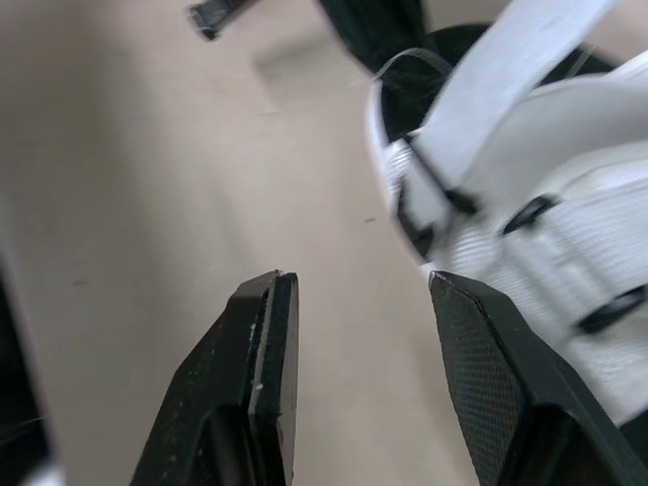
- How far away does point 276,275 sit from the point where this was shot (cm)? Spell it out.
- eight centimetres
- Find the difference in distance from the camera, point 194,17 versus point 233,298. Give it in cm. Spell it out.
- eight centimetres
- Is it point 214,91 or point 317,214 that's farther from the camera?
- point 214,91
